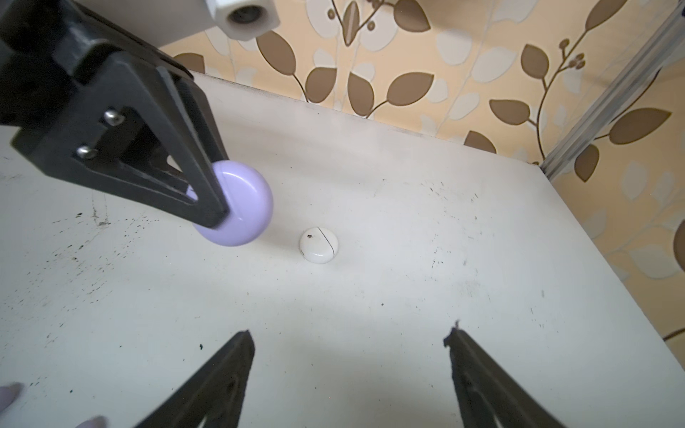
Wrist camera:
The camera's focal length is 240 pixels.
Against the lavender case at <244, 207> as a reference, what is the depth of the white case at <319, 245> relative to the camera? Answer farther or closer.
Farther
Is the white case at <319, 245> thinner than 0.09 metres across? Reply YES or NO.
YES
